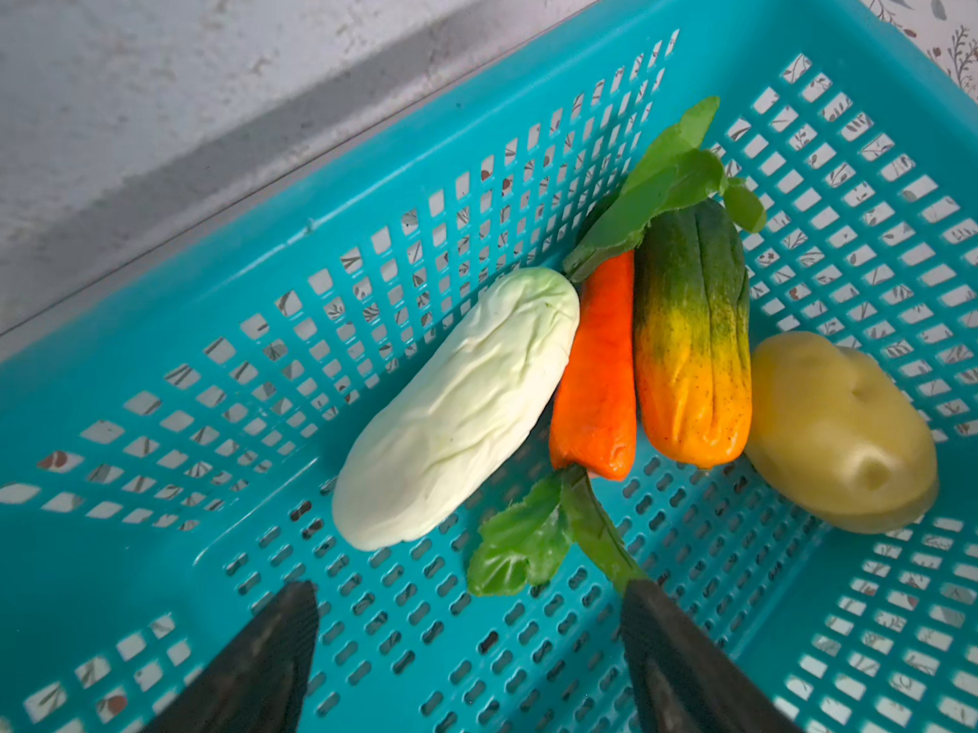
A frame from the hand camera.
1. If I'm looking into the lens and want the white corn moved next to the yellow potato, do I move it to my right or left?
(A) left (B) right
A
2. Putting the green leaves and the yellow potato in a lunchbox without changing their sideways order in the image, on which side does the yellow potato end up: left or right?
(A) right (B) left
A
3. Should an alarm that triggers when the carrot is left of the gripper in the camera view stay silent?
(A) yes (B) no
A
